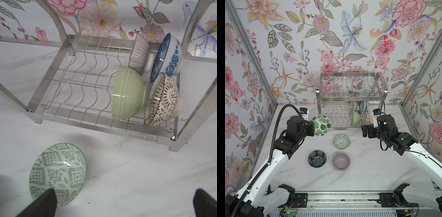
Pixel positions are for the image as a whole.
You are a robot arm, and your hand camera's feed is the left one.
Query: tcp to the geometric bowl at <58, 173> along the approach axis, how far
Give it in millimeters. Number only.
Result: 177
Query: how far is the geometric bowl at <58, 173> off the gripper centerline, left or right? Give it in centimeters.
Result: 15.0 to the left
